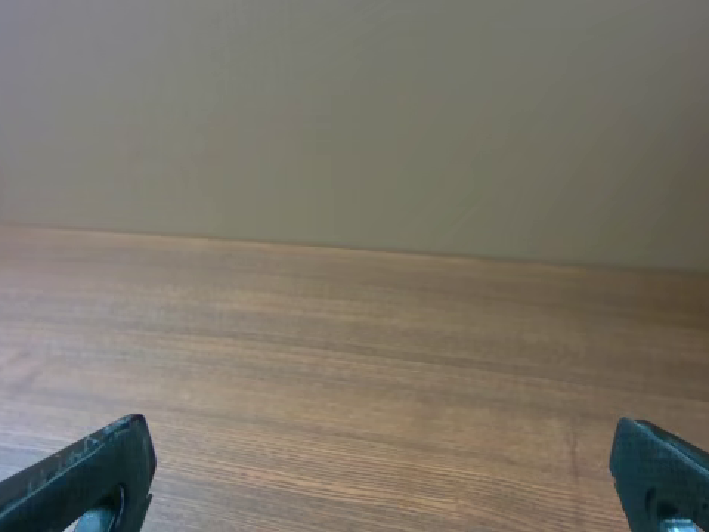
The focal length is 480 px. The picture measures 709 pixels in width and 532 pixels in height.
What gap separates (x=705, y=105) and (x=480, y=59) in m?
0.244

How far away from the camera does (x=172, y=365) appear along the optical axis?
1.424 ft

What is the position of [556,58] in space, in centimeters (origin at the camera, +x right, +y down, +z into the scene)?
(21.7, -22.3, 49.5)

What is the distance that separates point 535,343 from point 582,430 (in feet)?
0.363

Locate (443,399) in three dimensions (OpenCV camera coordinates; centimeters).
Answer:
(7.2, 10.7, 37.8)

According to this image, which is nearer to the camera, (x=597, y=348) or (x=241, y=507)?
(x=241, y=507)

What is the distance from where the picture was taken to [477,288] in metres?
0.539

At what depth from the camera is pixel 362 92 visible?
561 millimetres

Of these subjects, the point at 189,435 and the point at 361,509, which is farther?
the point at 189,435

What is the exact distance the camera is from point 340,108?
0.577m

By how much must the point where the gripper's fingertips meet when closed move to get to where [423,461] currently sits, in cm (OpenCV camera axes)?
(4.0, 9.9, 22.8)

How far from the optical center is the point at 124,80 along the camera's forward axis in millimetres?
629

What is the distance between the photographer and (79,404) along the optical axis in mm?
394

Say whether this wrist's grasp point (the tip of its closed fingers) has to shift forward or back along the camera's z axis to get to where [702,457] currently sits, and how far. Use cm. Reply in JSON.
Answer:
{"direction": "back", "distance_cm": 2.4}

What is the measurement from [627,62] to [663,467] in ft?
1.738

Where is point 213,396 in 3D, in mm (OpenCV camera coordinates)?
(-112, 105, 394)

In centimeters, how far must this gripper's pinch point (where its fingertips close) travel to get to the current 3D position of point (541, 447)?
28.1

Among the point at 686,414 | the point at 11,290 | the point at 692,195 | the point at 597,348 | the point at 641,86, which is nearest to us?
the point at 686,414

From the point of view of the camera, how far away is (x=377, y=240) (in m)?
0.642

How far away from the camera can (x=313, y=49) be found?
0.554 metres

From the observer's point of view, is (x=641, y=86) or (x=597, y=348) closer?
(x=597, y=348)

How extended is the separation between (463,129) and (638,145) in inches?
7.78

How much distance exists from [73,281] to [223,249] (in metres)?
0.177

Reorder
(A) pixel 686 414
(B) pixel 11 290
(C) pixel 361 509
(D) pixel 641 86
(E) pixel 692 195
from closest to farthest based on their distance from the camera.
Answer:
1. (C) pixel 361 509
2. (A) pixel 686 414
3. (D) pixel 641 86
4. (E) pixel 692 195
5. (B) pixel 11 290

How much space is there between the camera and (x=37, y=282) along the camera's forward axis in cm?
59.0

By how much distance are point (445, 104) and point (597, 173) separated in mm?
195

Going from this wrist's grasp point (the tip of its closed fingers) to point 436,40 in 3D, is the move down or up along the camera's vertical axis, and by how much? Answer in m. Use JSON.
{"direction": "up", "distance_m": 0.282}
